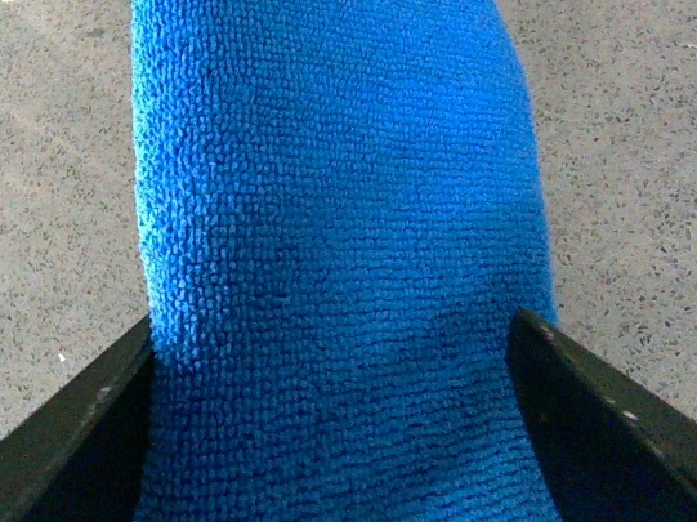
1. What's the left-right, up-down, front-back correction to get the jaws on the towel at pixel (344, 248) (inches)?
0.1 inches to the right / 0.7 inches up / 0.1 inches forward
